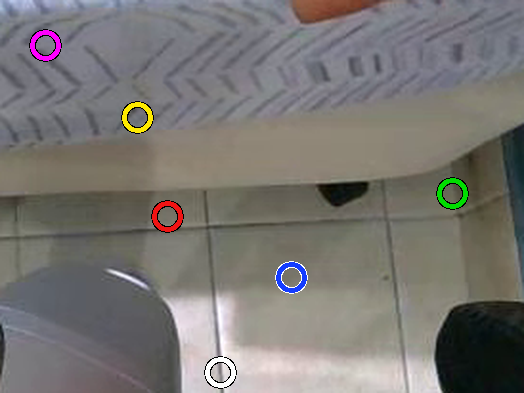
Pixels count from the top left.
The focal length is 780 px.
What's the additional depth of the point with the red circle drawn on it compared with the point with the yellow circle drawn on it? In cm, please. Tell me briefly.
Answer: Depth difference is 30.8 centimeters.
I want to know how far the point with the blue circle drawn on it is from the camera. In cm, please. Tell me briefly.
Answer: I'd say 78.8 centimeters.
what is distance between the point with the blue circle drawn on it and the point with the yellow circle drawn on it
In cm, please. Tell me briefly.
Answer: About 36.7 centimeters apart.
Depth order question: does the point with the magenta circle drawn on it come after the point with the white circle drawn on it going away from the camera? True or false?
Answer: False.
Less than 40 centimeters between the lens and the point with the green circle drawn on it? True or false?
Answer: False.
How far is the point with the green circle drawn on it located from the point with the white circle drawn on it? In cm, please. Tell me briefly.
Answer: Around 31.2 centimeters, point to point.
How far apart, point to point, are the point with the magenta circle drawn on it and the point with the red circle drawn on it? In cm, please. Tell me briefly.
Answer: The distance is about 41.4 centimeters.
